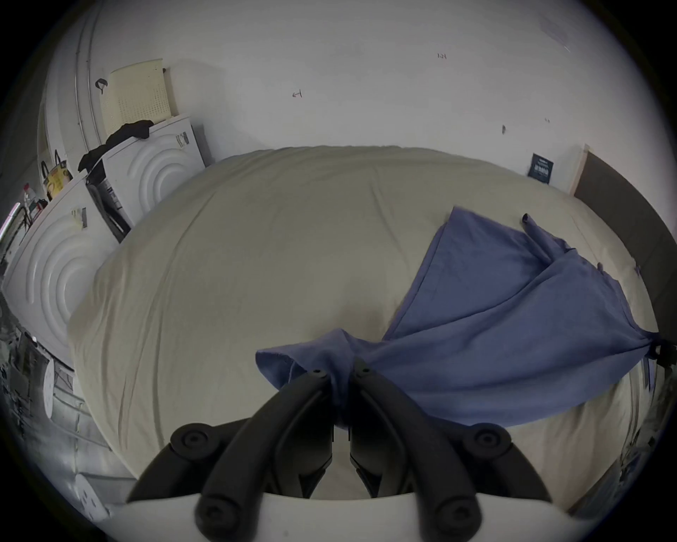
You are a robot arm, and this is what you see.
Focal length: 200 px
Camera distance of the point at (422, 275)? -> I'd say 0.244 m.
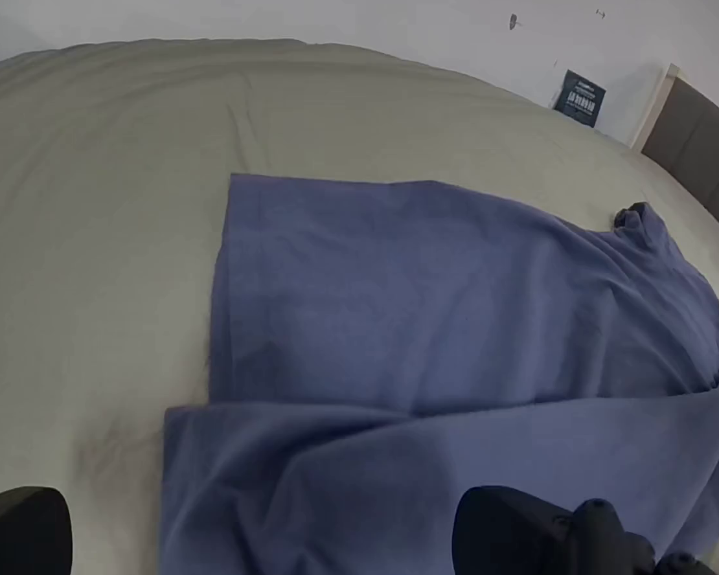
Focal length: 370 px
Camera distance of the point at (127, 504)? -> I'd say 0.112 m.
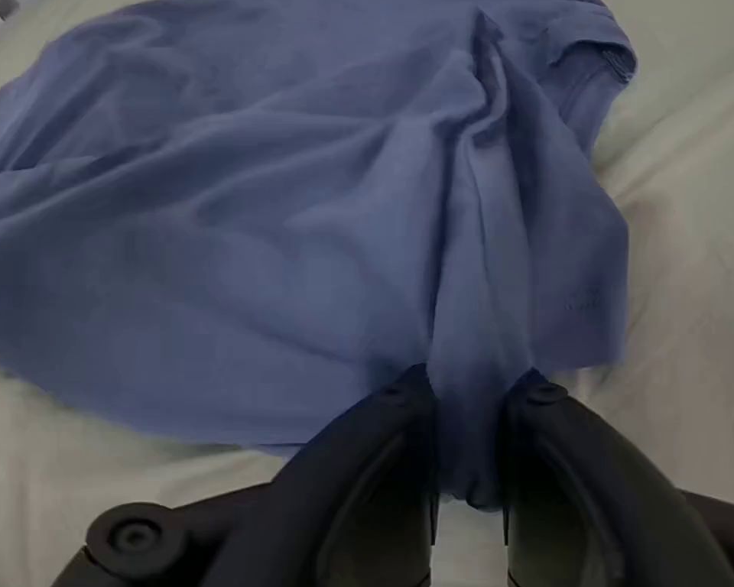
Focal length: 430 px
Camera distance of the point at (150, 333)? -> I'd say 0.164 m.
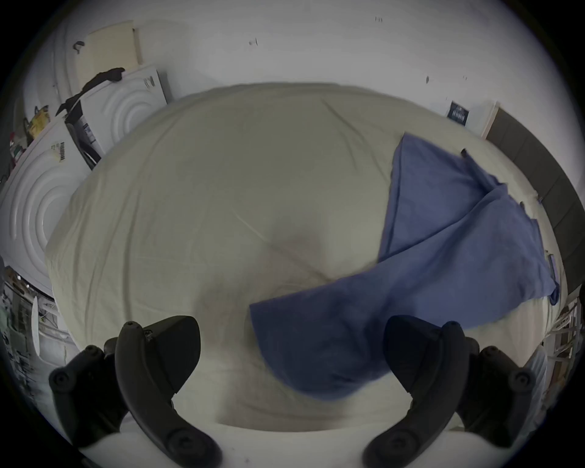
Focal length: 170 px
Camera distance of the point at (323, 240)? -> I'd say 0.153 m.
